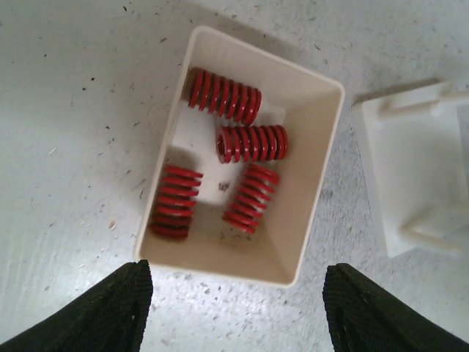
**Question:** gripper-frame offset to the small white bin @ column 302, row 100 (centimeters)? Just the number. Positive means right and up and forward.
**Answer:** [+4.8, +3.0, +16.0]

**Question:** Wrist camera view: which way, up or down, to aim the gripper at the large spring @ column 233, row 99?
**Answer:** up

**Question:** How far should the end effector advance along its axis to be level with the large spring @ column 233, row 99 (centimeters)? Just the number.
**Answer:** 14.7

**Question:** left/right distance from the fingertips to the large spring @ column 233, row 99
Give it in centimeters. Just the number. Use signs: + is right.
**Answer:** -0.7

